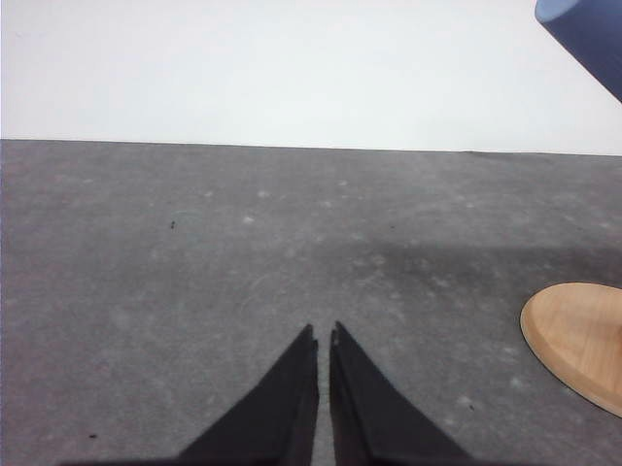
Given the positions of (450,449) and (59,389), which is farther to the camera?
(59,389)

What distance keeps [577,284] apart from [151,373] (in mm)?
356

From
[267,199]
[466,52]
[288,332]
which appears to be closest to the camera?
[288,332]

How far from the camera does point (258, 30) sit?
0.64m

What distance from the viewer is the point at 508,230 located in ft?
1.68

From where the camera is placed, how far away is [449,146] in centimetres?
76.5

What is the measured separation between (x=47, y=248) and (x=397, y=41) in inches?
21.41

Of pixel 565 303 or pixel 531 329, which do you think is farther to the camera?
pixel 565 303

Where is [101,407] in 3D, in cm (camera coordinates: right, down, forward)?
(-12.9, 10.2, 25.9)

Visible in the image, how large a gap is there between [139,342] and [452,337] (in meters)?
0.23

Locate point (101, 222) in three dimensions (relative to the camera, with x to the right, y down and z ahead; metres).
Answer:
(-0.229, -0.010, 0.458)

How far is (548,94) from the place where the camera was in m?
0.74

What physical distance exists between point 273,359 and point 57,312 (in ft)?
0.55

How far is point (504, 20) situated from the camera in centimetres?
67.5

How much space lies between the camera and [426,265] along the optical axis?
42.9 centimetres

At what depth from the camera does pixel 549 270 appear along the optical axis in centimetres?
43.8

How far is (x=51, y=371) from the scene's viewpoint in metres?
0.28

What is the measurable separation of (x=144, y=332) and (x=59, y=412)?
7.5cm

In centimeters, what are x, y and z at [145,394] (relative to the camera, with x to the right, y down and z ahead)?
(-10.8, 9.9, 26.9)

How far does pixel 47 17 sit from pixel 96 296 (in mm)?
465

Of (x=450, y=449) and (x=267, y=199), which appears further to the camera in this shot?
(x=267, y=199)

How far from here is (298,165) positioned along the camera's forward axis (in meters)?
0.66

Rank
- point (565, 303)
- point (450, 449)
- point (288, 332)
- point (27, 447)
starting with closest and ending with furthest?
point (450, 449) < point (27, 447) < point (288, 332) < point (565, 303)
